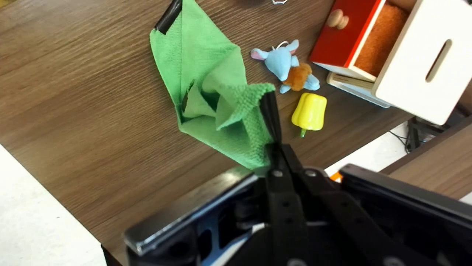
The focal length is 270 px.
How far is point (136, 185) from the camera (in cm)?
41.6
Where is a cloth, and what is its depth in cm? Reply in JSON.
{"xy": [197, 56], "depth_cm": 35.3}
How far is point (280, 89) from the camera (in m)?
0.418
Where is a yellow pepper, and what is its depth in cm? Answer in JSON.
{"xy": [308, 115], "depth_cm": 41.7}
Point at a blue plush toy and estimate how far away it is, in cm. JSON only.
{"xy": [292, 71], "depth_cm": 39.1}
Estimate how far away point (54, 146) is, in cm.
36.2
